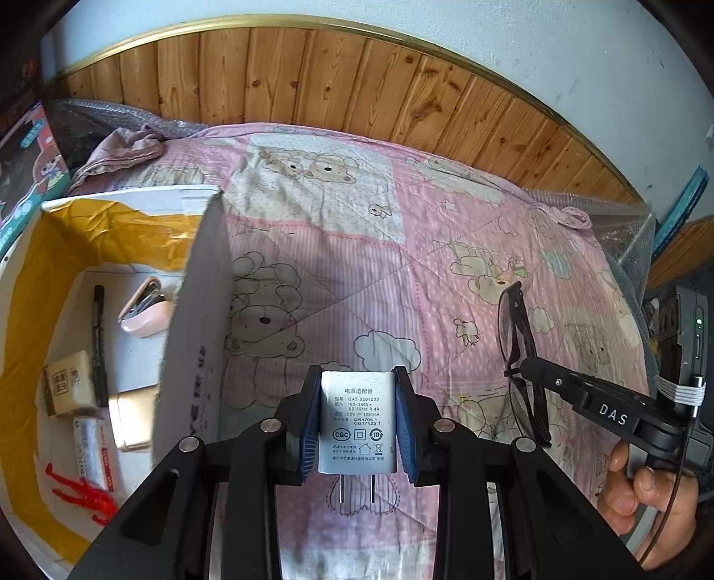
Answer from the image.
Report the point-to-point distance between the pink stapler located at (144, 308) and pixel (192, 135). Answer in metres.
0.379m
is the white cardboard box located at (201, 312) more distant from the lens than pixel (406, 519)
nope
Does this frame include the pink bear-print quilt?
yep
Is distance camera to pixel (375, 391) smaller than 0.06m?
nope
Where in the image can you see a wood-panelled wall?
(335, 76)
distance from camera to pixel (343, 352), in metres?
0.258m
